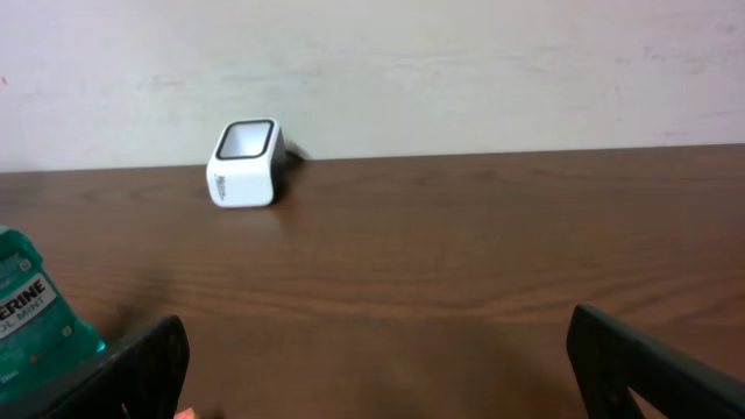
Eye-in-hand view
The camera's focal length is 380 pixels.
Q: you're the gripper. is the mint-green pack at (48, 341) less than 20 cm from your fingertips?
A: No
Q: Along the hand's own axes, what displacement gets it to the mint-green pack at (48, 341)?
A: Left by 22.5 cm; down by 12.2 cm; forward by 12.6 cm
